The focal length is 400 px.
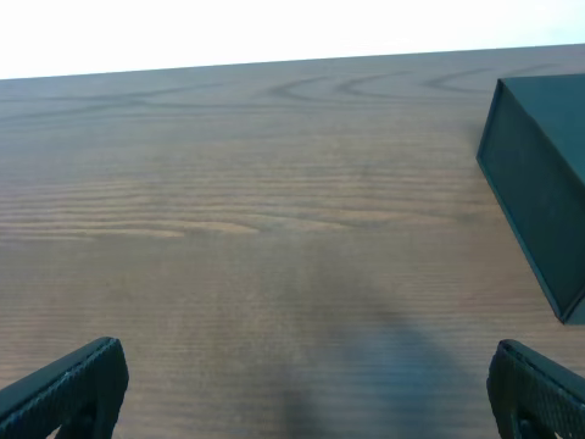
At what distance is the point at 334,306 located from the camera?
0.883 ft

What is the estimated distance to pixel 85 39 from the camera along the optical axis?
0.581m

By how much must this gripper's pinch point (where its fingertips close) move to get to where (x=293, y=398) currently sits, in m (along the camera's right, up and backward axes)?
(-0.001, -0.069, -0.132)

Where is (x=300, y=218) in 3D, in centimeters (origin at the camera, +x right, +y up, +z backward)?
(0.7, 0.1, -33.4)

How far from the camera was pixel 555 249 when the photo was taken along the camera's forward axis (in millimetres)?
247

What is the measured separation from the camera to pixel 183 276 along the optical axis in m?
0.299

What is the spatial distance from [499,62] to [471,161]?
0.804 ft

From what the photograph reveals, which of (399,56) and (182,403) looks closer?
(182,403)

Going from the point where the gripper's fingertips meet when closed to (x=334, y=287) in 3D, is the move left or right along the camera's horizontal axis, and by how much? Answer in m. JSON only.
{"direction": "right", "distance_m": 0.028}

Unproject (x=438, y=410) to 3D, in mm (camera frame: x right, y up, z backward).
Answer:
(81, -106, -215)

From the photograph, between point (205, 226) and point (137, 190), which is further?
point (137, 190)

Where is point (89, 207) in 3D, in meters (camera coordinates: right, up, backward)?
(-0.185, 0.011, -0.366)

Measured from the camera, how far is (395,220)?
1.062 ft

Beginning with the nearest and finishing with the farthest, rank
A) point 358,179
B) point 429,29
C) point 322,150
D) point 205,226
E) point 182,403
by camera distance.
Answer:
point 182,403 < point 205,226 < point 358,179 < point 322,150 < point 429,29

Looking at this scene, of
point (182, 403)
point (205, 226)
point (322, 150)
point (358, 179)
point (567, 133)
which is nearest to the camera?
point (182, 403)

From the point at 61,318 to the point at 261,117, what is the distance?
0.953 feet

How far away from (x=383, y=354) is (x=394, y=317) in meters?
0.028

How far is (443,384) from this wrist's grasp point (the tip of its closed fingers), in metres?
0.167

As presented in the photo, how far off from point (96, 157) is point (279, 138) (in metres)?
0.196

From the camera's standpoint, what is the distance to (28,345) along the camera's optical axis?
26.7 centimetres

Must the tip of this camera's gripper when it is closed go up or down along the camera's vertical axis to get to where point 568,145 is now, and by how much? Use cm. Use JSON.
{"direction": "up", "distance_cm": 8.1}

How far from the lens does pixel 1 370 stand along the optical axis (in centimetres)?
25.5

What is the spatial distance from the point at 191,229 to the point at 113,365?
247 millimetres

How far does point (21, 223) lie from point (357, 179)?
30.6 centimetres

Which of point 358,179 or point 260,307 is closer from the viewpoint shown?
point 260,307

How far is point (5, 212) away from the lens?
0.371 metres

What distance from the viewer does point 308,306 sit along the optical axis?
0.271m
